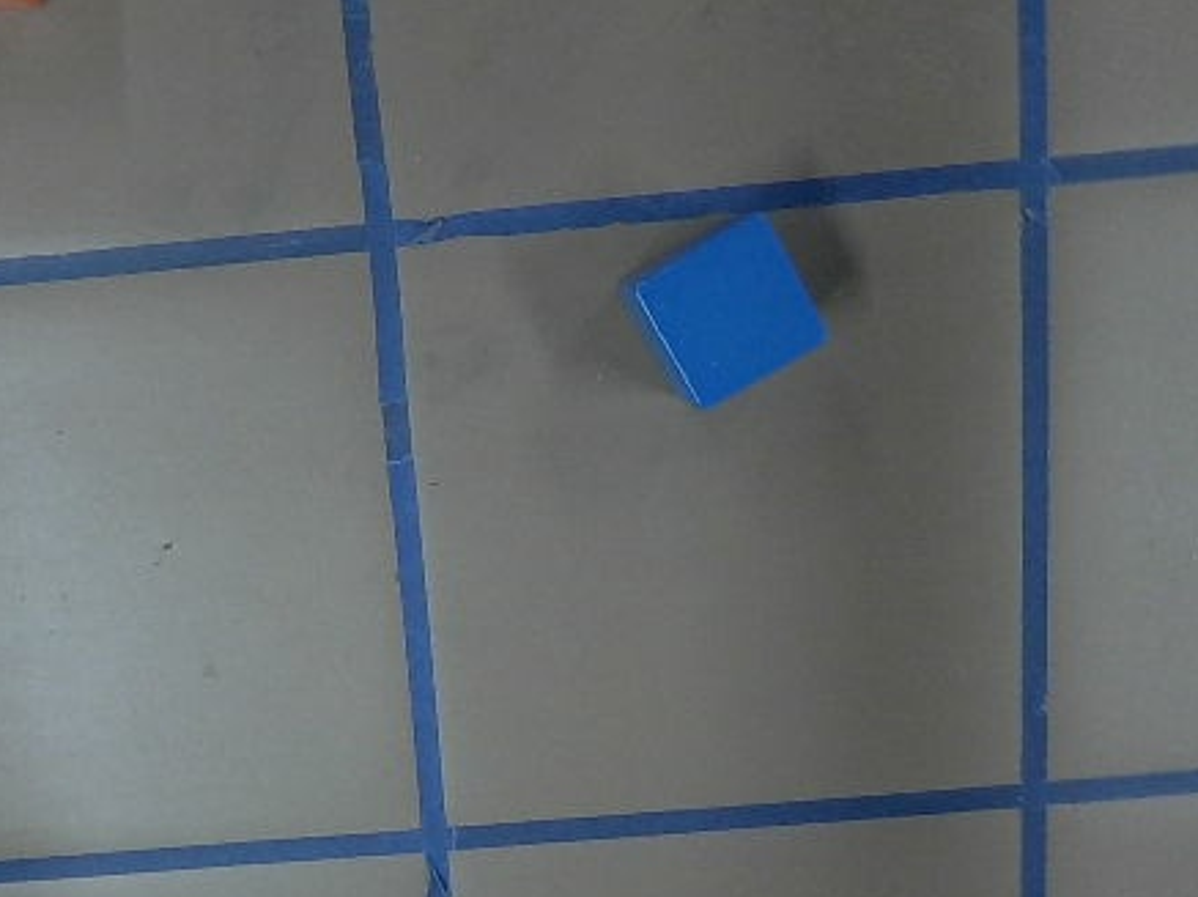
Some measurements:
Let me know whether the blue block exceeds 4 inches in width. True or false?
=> False
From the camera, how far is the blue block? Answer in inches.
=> 16.7
